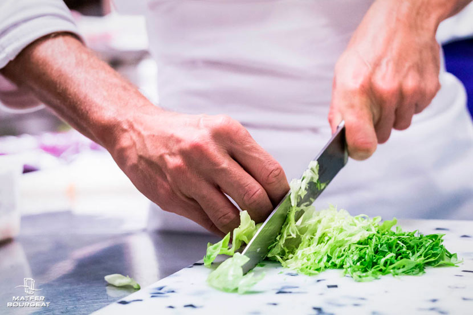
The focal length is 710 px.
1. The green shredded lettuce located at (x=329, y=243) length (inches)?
9.5
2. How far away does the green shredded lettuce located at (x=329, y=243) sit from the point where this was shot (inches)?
27.6
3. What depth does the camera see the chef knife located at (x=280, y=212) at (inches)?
27.9
